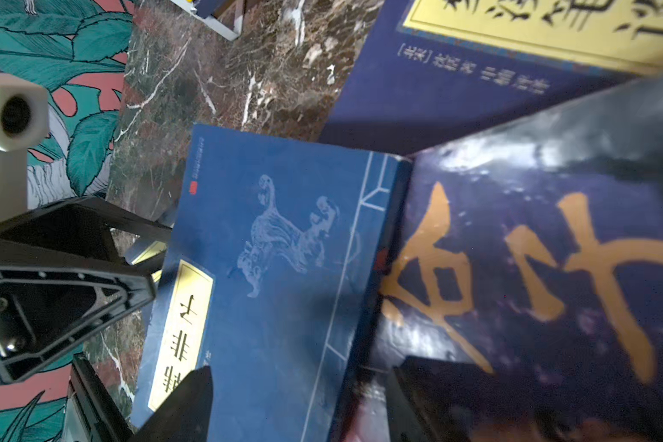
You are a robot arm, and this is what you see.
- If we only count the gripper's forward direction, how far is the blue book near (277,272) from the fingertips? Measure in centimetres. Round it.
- 4 cm
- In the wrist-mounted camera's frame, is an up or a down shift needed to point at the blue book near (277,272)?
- up
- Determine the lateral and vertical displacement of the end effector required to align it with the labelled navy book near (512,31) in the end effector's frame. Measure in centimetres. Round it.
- 7 cm right; 10 cm up
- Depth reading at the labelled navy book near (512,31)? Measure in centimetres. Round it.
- 10 cm
